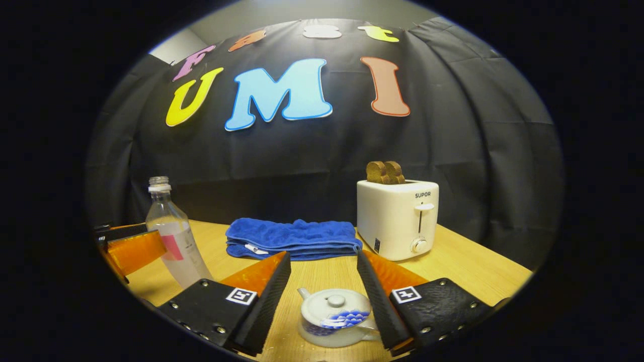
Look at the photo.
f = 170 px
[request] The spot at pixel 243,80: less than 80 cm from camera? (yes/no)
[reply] yes
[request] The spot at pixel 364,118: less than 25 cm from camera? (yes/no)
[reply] no
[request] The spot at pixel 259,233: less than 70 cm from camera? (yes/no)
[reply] yes
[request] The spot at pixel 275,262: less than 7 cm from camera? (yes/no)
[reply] no
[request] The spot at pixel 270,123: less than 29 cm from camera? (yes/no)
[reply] no
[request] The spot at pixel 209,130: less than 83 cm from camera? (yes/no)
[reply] yes
